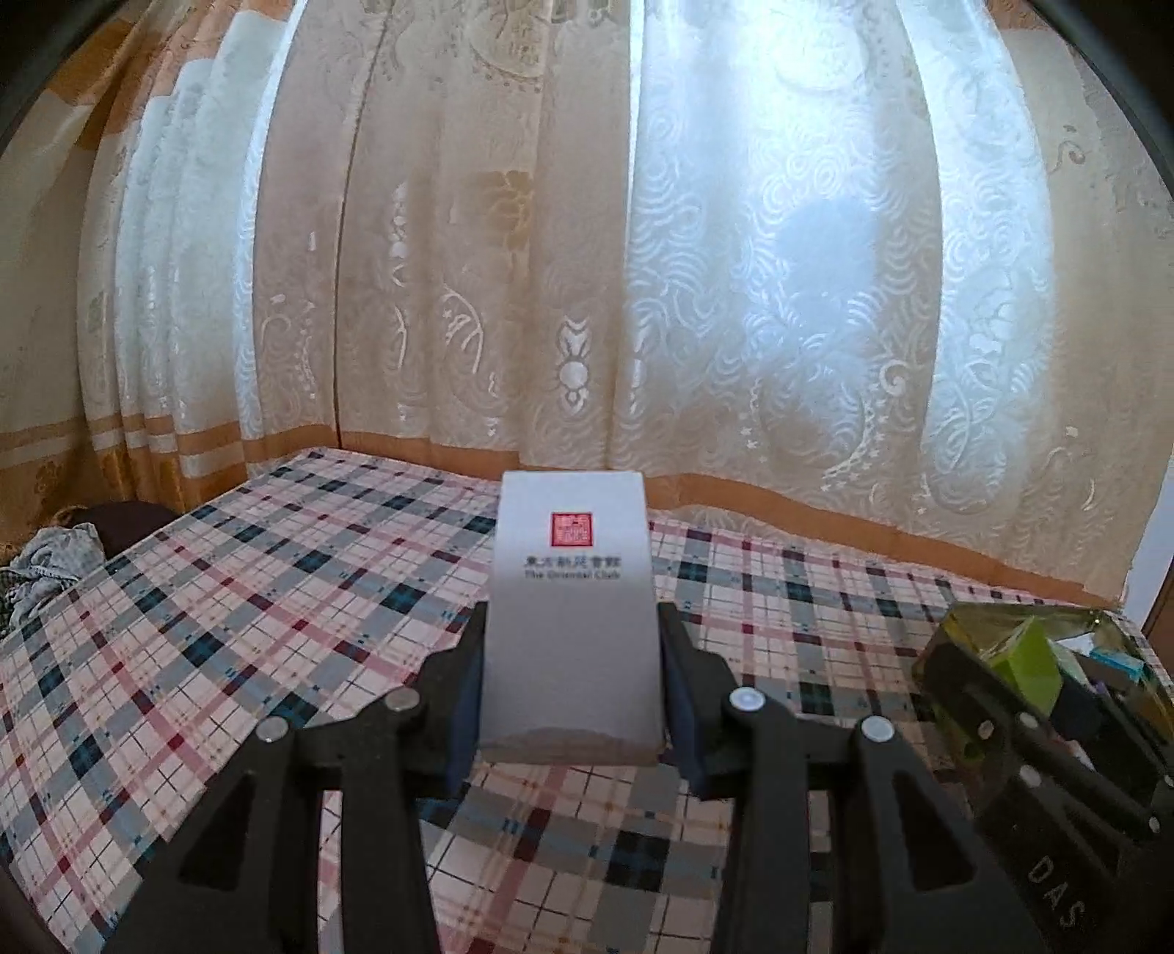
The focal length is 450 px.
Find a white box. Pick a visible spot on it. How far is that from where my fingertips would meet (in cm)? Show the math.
Where the fingertips would meet: at (573, 619), depth: about 13.1 cm
White box: at (572, 641), depth: about 9.9 cm
Ahead = object depth - fingertip depth = 9.9 - 13.1 = -3.2 cm
Right of the fingertips: about 0.0 cm
Down from the fingertips: about -0.3 cm
Straight-line distance = sqrt(ahead^2 + right^2 + down^2) = sqrt((-3.2)^2 + 0.0^2 + (-0.3)^2) = 3.2 cm
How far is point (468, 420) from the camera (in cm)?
41.8
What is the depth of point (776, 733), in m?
0.07
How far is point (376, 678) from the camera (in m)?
0.20
